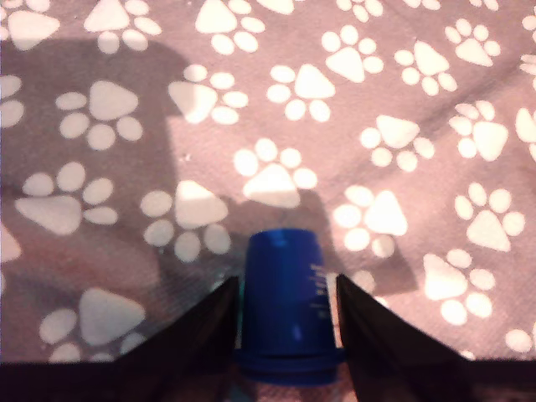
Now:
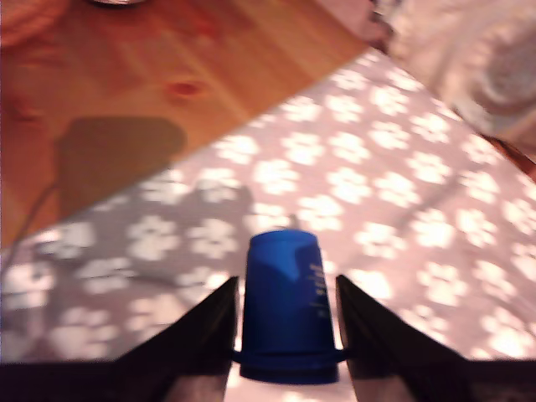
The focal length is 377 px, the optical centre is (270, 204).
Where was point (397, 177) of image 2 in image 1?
[426, 51]
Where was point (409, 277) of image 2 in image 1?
[440, 204]
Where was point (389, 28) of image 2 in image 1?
out of view
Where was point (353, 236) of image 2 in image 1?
[355, 134]
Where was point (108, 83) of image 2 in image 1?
out of view
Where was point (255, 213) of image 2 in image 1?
[192, 83]
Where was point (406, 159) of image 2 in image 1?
[440, 26]
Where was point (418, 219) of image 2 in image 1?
[456, 115]
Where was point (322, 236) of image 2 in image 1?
[305, 131]
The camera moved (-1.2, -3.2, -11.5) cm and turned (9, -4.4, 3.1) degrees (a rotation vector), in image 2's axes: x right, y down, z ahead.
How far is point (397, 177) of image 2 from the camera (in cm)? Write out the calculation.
In image 1: (426, 51)
Lens distortion: small
Without the rotation = (426, 51) rotated by (-9, 4.4, -3.1) degrees = (445, 104)
Parallax in y = 104 - 177 = -73 px
Pixels from centre = 104 - 204 = -100 px
Depth = (focal length * move down - pixels from centre * move ahead) / parallax = (377 * (-3.2) - (-100) * (-11.5)) / (-73) = (-1206.4 - 1150) / (-73) = -2356.4 / (-73) = 32.3 cm
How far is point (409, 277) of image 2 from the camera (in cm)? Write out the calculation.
In image 1: (440, 204)
Lens distortion: small
Without the rotation = (440, 204) rotated by (-9, 4.4, -3.1) degrees = (480, 254)
Parallax in x = 480 - 409 = 71 px
Pixels from centre = 480 - 270 = 210 px
Depth = (focal length * move right - pixels from centre * move ahead) / parallax = (377 * (-1.2) - 210 * (-11.5)) / 71 = (-452.4 - (-2415)) / 71 = 1962.6 / 71 = 27.6 cm
